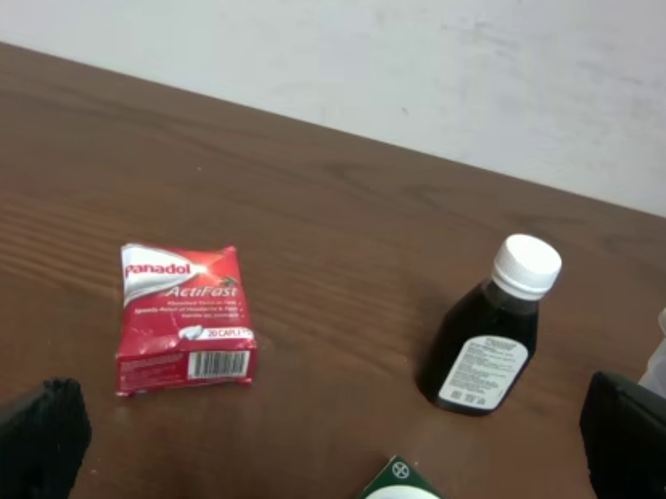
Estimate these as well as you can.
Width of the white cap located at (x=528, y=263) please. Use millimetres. 30
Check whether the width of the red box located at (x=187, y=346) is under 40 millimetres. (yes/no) No.
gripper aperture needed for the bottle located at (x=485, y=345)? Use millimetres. 47
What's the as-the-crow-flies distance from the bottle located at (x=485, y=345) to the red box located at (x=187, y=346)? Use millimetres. 155
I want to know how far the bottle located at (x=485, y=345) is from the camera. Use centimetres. 27.6
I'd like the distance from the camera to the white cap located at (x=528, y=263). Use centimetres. 25.5
